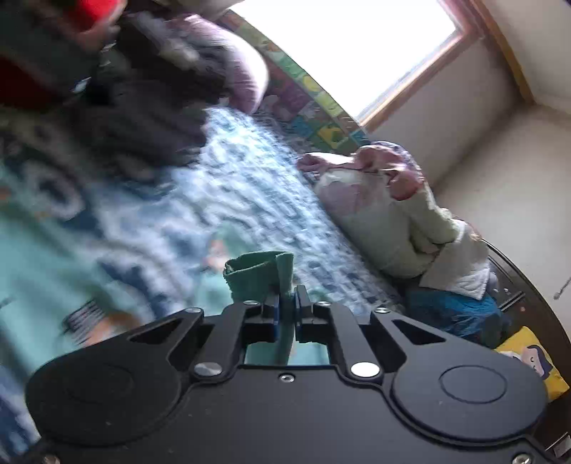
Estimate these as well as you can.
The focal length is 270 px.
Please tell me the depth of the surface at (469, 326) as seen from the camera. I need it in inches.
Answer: 29.4 inches
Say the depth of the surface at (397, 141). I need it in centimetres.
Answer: 170.4 centimetres
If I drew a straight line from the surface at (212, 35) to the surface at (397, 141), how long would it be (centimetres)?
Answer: 137.8 centimetres
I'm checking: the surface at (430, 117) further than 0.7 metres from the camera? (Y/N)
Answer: Y
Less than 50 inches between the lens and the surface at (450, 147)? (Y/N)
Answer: N
